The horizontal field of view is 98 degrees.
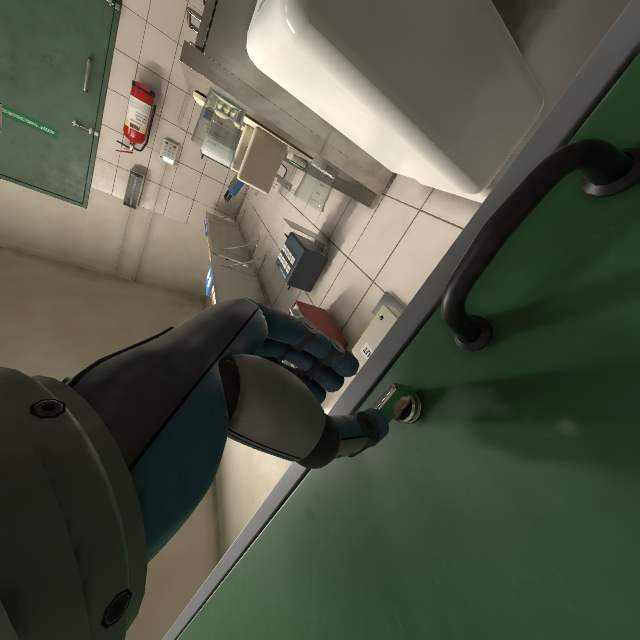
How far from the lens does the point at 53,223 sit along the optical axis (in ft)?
7.78

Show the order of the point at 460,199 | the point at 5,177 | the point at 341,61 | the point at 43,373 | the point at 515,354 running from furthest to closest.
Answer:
the point at 5,177
the point at 43,373
the point at 460,199
the point at 341,61
the point at 515,354

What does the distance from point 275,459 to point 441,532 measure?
3.763ft

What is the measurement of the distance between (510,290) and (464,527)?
121 millimetres

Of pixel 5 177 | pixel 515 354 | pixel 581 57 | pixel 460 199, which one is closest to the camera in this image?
pixel 515 354

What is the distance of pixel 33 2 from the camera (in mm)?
1727

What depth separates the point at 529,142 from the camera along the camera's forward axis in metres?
0.15

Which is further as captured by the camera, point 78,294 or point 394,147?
point 78,294

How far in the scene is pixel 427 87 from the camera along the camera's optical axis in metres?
0.40

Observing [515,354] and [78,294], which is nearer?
[515,354]

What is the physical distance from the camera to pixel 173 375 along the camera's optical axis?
0.212 feet

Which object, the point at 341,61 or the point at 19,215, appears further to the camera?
the point at 19,215

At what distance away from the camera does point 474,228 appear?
170mm

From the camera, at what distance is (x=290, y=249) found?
1.21 meters

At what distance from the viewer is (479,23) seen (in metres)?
0.37

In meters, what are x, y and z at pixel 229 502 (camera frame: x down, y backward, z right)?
(0.937, -1.429, -0.465)

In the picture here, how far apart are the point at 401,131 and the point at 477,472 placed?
1.570 feet

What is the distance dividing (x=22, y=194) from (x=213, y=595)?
3194 mm

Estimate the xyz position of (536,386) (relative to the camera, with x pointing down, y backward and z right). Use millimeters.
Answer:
(30, -127, 99)

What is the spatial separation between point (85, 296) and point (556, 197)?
304.6 cm

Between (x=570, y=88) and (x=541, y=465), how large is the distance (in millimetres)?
188

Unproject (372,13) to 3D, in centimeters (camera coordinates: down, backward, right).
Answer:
(-36.3, -32.9, 6.2)

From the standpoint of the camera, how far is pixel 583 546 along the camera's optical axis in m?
0.10
